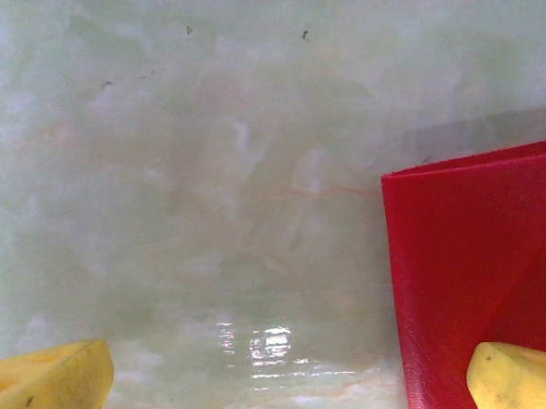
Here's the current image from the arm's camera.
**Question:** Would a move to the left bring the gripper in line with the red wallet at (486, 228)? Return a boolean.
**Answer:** false

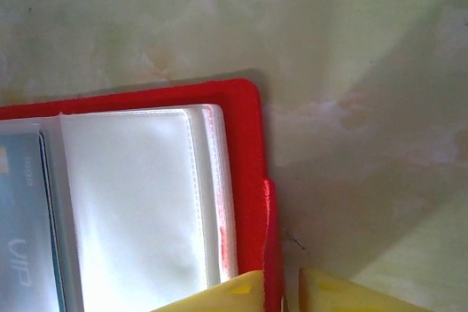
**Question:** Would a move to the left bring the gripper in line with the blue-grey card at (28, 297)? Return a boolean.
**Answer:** true

